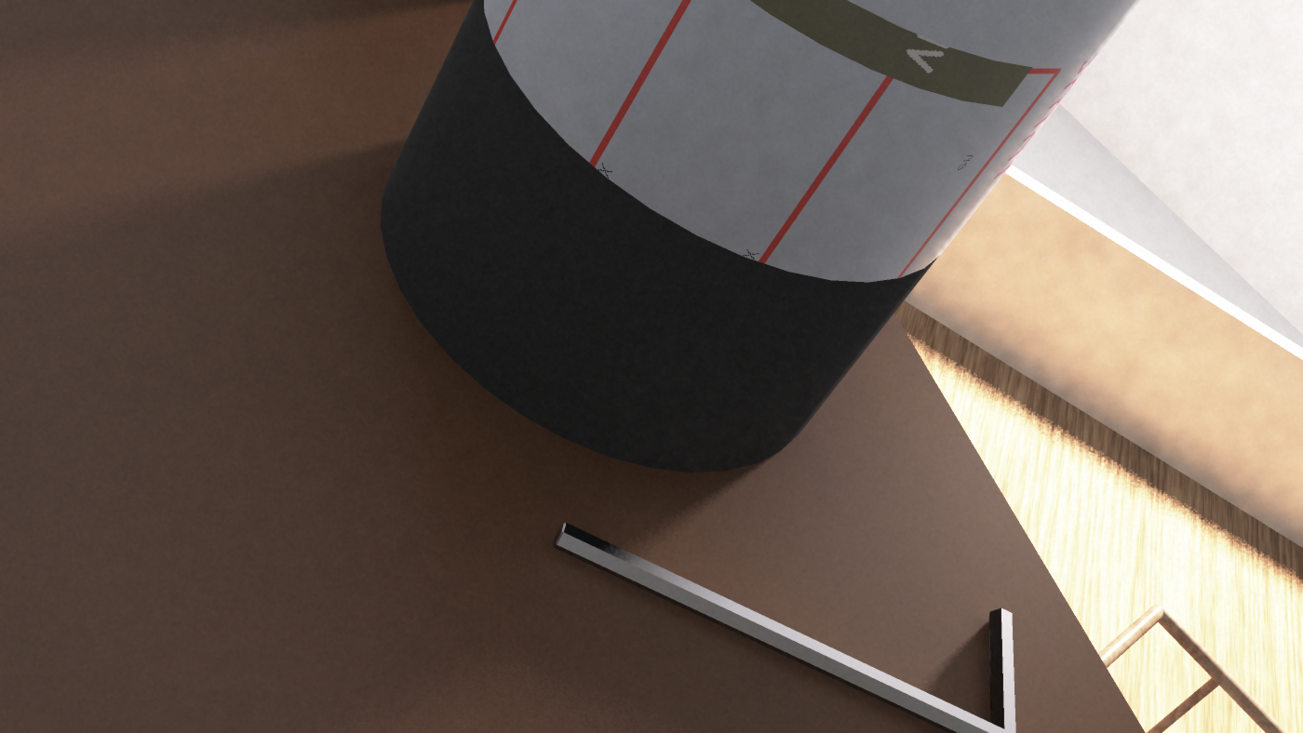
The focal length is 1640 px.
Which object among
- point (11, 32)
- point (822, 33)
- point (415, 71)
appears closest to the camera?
point (822, 33)

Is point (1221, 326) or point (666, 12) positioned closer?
point (666, 12)

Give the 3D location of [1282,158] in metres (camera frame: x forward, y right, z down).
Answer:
(3.724, 1.433, -0.473)

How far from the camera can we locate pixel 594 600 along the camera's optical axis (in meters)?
0.210

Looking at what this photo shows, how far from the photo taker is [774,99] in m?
0.192

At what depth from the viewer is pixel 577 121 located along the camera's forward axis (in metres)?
0.204

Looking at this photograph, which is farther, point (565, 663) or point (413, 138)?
point (413, 138)

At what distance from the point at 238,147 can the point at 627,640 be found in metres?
0.094

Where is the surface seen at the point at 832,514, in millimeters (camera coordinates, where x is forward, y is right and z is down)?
(245, 27, 22)

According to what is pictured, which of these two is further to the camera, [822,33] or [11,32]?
[11,32]

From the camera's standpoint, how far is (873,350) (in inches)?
11.05

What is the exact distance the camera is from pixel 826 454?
0.834 ft

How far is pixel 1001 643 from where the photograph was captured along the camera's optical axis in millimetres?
237

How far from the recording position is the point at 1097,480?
145.9cm

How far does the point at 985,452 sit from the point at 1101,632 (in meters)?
0.185

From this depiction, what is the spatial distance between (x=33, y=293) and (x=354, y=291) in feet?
0.145

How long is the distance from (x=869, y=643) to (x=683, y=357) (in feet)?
0.161

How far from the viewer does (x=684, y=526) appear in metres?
0.228

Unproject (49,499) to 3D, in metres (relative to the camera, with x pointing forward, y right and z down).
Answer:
(0.183, -0.067, 0.015)

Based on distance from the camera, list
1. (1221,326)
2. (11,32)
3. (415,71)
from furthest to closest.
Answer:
(1221,326) > (415,71) > (11,32)

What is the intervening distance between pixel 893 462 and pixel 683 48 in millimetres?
94

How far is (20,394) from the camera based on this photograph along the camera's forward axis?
191mm

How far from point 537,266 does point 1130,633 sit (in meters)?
0.800
